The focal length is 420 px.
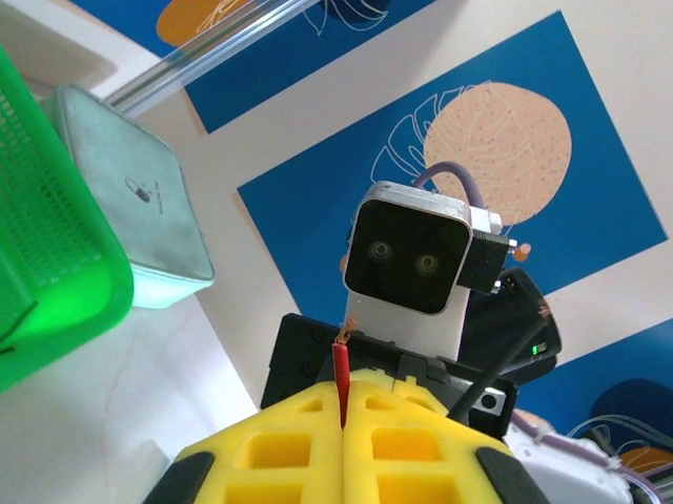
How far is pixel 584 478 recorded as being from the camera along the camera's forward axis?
338 mm

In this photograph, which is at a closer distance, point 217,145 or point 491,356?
point 491,356

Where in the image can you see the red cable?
(341, 373)

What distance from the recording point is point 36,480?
34.5 centimetres

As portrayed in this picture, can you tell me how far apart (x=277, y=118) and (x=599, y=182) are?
1.835ft

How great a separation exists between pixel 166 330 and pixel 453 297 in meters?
0.527

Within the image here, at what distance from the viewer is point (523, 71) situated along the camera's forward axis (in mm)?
678

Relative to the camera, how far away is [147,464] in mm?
453

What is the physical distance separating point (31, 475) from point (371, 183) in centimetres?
58.4

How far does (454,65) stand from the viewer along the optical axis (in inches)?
27.13

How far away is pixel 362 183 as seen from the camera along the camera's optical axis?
72.8 centimetres

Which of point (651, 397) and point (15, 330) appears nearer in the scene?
point (15, 330)

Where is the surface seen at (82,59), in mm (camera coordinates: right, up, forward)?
(-382, 288, 613)

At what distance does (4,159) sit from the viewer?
398mm

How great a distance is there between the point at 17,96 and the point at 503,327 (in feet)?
1.557

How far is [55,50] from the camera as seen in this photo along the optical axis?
1.880 ft

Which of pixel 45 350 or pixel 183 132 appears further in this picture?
pixel 183 132

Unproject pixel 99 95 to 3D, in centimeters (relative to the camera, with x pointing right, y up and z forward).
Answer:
(-41.7, 27.5, 71.8)
